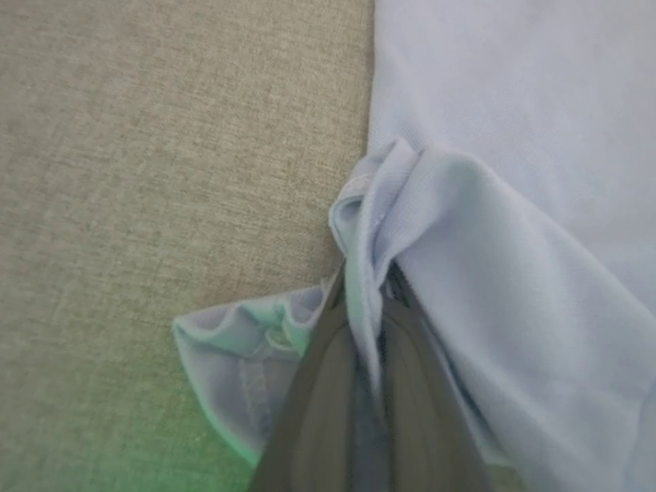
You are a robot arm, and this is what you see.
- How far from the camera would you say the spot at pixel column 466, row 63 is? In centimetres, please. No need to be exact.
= 13
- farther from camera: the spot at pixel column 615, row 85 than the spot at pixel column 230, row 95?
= yes
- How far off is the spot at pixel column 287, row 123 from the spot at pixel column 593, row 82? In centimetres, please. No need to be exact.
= 14
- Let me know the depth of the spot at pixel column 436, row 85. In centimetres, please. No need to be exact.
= 12
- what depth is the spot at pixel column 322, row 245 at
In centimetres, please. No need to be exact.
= 10
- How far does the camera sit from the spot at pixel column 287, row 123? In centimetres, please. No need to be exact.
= 11
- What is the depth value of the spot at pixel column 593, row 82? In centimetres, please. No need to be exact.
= 14
